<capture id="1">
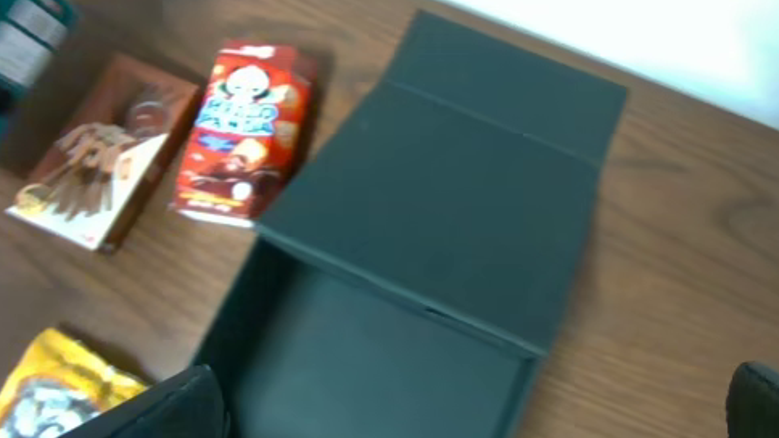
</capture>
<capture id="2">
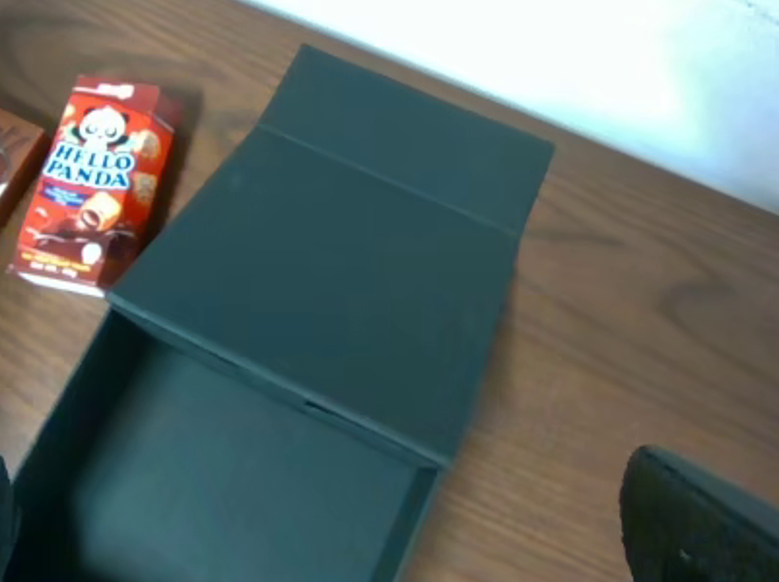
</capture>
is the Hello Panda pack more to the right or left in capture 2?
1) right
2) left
2) left
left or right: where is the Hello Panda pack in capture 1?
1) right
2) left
2) left
